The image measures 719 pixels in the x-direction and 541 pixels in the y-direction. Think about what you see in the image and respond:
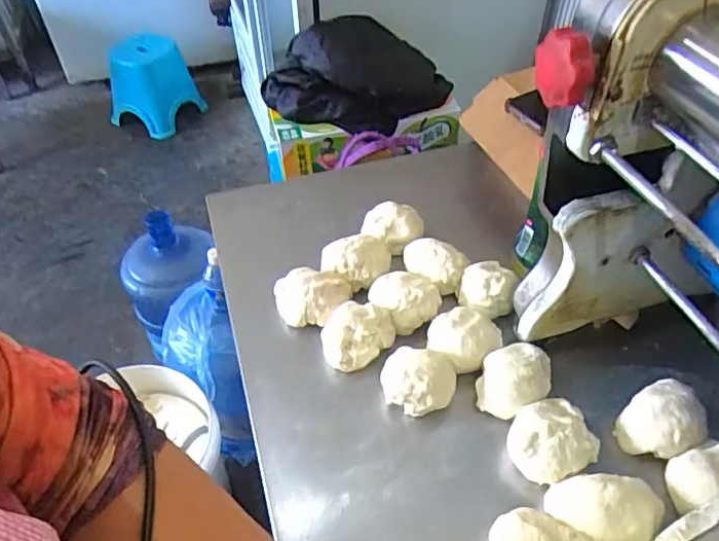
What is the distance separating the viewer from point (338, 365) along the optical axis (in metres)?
0.57

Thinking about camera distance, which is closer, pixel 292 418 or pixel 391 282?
pixel 292 418

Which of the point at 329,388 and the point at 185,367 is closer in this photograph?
the point at 329,388

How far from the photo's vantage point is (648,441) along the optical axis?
503 millimetres

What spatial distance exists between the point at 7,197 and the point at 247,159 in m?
0.83

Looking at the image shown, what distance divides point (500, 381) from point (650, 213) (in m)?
0.19

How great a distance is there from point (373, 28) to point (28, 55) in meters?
1.90

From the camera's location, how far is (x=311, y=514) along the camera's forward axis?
51.1 cm

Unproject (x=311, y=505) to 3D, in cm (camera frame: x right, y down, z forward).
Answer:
(-4.3, 21.1, 51.6)

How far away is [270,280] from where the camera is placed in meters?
0.65

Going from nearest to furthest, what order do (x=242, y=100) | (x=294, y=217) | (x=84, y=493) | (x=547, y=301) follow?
(x=84, y=493)
(x=547, y=301)
(x=294, y=217)
(x=242, y=100)

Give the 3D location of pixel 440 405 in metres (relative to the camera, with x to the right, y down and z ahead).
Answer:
(0.074, 0.125, 0.540)

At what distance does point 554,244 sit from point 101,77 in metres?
2.20

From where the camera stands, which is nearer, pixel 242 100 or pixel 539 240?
pixel 539 240

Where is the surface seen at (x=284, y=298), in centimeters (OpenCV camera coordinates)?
(-8.1, 3.1, 62.8)

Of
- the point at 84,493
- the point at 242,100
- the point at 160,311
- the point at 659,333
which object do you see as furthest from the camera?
the point at 242,100

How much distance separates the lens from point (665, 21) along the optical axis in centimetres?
36.2

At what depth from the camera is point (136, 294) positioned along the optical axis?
4.338 ft

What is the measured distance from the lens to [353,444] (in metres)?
0.55

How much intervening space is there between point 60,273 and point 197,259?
82.6 centimetres

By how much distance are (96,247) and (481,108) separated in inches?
60.62

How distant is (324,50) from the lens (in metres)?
1.06

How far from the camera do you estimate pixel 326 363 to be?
0.59 meters
